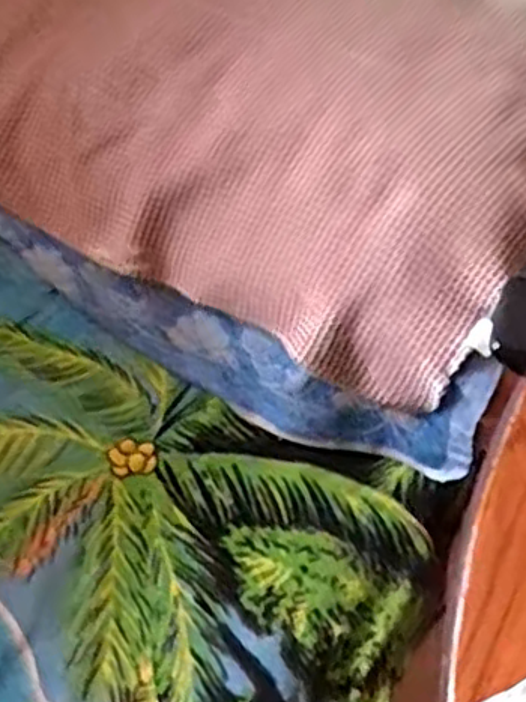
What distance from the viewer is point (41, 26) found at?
0.726 m

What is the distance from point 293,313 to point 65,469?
8.73 inches

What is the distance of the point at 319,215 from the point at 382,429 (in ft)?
0.551

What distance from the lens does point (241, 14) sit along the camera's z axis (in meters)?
0.740

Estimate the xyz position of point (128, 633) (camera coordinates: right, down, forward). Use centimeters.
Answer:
(-9.9, 20.8, 60.8)

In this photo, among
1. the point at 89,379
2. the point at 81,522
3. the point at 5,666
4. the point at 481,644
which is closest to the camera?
the point at 481,644

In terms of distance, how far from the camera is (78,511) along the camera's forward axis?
2.165ft

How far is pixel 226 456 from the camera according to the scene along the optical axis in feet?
2.275

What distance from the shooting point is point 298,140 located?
2.213 ft

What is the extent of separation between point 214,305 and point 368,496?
19.4 centimetres

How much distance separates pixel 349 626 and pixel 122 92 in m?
0.450

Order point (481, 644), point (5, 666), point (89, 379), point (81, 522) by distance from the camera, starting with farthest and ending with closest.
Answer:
point (89, 379)
point (81, 522)
point (5, 666)
point (481, 644)

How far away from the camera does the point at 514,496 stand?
0.380m

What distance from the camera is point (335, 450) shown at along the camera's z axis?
686 millimetres

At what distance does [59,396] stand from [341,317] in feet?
0.842

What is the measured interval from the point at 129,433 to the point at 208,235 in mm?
172

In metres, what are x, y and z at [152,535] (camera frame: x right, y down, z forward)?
(-0.085, 0.143, 0.649)

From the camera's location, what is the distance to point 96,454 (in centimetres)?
69.3

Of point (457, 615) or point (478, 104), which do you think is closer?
point (457, 615)

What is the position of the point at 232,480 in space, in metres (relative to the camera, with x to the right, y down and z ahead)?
(-0.025, 0.104, 0.681)

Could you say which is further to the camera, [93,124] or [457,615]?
[93,124]

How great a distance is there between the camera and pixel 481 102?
0.670 metres
